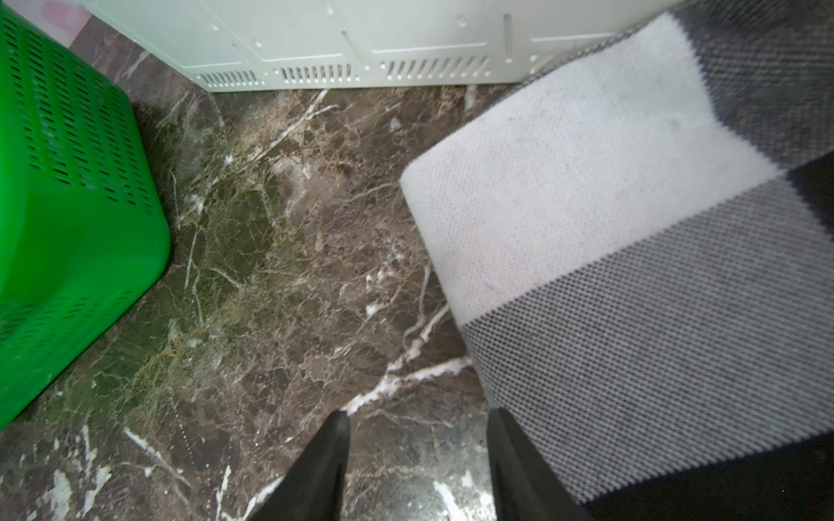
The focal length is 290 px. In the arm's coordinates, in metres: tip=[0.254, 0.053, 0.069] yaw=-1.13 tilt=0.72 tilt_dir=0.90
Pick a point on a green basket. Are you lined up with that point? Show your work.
Green basket: at (85, 241)
Where the gripper would land if it went straight down: (458, 386)
Gap right in the image: about -0.212 m
Gap up in the image: about 0.073 m
Image right, in the arm's axes = (cos(yaw), sin(yaw)) = (cos(-1.13), sin(-1.13)) = (0.427, -0.904)
Image up, in the arm's axes = (-sin(yaw), cos(yaw)) = (0.904, 0.427)
Move = gap right * image right + gap up * image up = -0.212 * (0.427, -0.904) + 0.073 * (0.904, 0.427) = (-0.025, 0.223) m
Target = tip + move = (0.254, 0.053) + (-0.025, 0.223) = (0.229, 0.276) m
Distance to move = sqrt((-0.025)^2 + 0.223^2) = 0.224 m
Lined up (within 0.02 m)? 0.224 >= 0.02, so no
